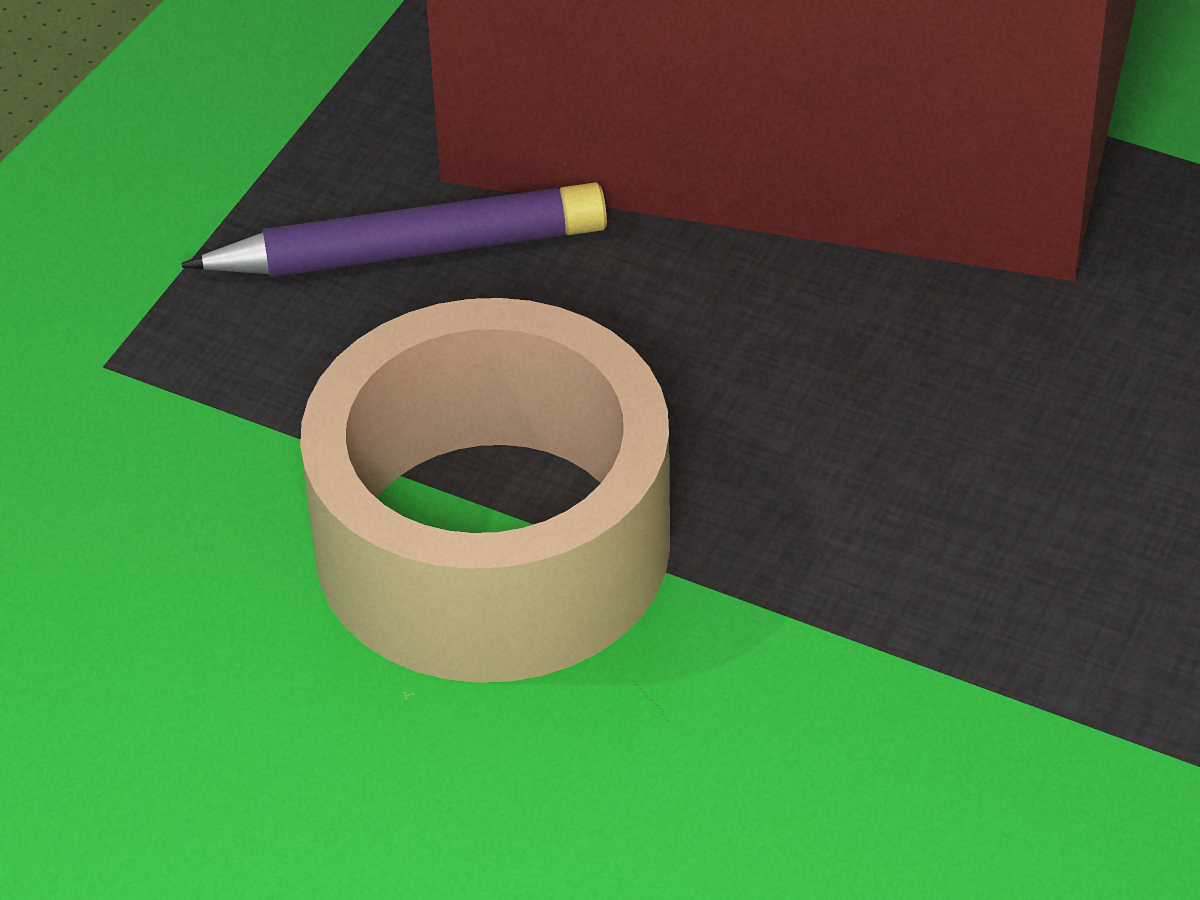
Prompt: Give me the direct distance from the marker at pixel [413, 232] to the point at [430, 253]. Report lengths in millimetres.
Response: 10 mm

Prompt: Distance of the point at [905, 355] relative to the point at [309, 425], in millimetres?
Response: 189 mm

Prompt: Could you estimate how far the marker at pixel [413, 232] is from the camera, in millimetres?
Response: 1025 mm

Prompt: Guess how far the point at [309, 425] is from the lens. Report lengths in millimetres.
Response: 923 mm

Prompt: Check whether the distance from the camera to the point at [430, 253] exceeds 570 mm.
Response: yes

